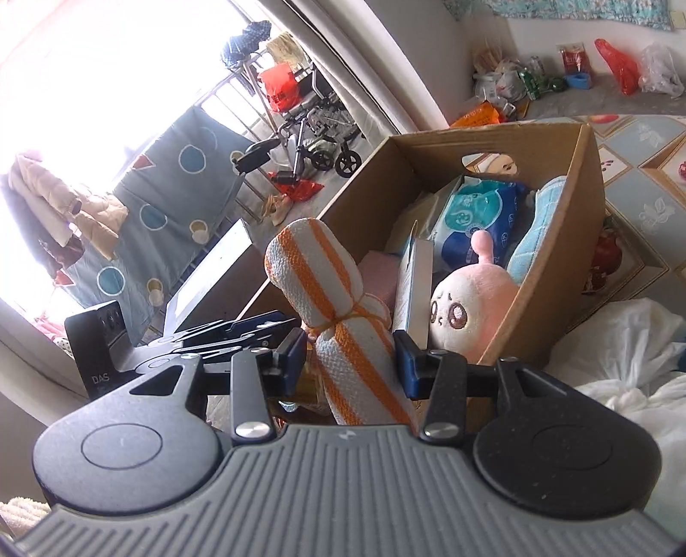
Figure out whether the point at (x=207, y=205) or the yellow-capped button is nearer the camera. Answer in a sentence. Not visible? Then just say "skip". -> skip
Give a pixel on a striped towel roll, and its distance along the optical axis in feet. Not visible? Then just say "skip". -> (x=339, y=326), 0.4 ft
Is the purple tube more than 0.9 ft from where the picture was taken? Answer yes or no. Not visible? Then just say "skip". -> skip
